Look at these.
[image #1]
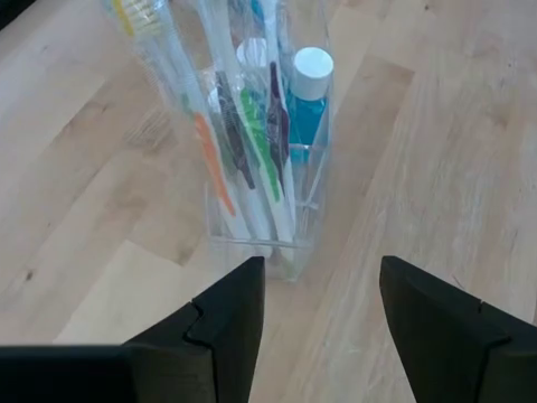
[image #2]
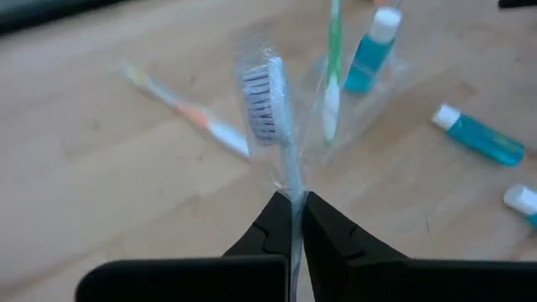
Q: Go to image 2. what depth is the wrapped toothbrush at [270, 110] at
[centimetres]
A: 10.9 centimetres
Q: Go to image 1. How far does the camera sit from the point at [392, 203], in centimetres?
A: 27.2 centimetres
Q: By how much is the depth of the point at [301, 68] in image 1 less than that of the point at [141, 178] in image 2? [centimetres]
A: 6.5 centimetres
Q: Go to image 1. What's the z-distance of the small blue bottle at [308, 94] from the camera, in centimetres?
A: 20.7 centimetres
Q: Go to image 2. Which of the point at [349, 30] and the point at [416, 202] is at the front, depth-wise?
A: the point at [416, 202]
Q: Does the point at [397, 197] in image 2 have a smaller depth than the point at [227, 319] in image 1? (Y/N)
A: N
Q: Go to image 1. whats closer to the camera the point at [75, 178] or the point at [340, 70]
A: the point at [75, 178]
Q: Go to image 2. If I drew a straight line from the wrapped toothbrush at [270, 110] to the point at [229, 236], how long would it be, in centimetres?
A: 16.7 centimetres
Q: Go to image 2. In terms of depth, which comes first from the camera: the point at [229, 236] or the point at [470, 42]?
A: the point at [229, 236]
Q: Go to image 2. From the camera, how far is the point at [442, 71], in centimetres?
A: 33.4 centimetres
